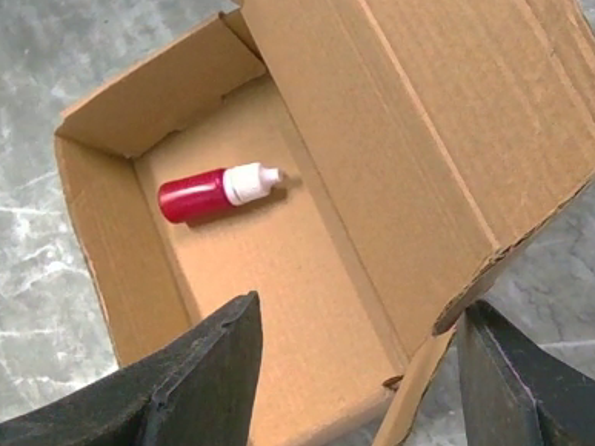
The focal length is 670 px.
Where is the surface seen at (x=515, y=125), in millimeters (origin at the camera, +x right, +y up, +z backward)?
(44, 20, -131)

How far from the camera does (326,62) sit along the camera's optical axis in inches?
8.64

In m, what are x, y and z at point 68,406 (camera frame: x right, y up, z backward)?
(-0.029, -0.024, -0.091)

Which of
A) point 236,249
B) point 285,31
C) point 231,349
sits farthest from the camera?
point 236,249

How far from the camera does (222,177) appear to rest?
0.315 meters

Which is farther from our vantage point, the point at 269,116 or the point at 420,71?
the point at 269,116

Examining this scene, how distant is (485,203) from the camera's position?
14.4cm

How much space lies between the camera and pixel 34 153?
0.398 metres

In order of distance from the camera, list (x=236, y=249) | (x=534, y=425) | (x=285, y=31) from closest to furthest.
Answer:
(x=534, y=425) < (x=285, y=31) < (x=236, y=249)

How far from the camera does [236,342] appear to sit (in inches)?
4.93

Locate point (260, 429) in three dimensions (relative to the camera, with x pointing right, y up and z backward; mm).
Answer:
(-15, -91, -296)

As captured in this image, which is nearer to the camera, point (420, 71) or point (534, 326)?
point (420, 71)

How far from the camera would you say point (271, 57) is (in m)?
0.279

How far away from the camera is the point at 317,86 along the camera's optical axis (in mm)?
237

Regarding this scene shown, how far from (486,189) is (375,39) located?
0.058 metres

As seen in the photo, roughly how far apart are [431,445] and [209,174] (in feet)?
0.513

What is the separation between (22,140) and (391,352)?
253 millimetres

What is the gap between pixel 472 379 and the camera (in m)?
0.116

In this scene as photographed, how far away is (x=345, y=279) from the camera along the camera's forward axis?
29.7cm

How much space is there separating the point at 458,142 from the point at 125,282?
0.649ft

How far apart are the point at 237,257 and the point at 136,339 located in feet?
0.195

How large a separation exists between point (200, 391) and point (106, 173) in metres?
0.256

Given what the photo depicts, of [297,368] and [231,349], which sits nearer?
[231,349]
